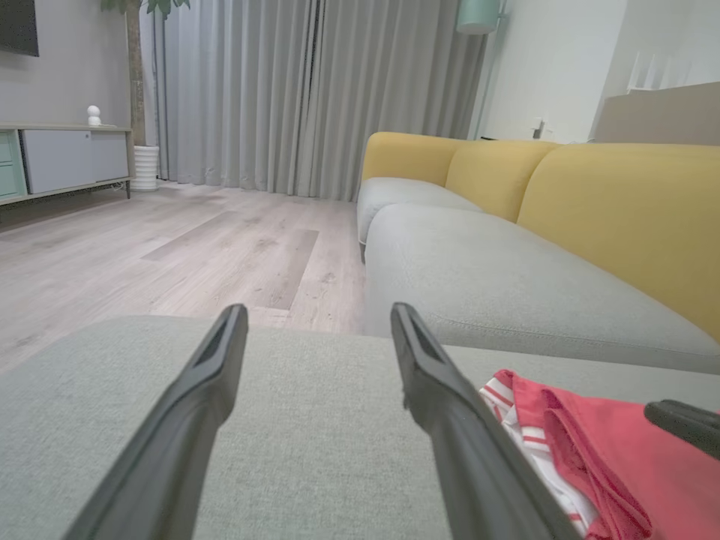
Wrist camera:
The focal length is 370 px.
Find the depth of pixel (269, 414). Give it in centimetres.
27.1
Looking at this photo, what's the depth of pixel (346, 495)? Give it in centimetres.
21.5
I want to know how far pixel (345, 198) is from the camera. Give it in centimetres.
370.2
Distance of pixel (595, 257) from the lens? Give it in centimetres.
110.4
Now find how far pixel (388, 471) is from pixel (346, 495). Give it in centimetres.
3.5
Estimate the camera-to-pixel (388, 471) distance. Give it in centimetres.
23.8
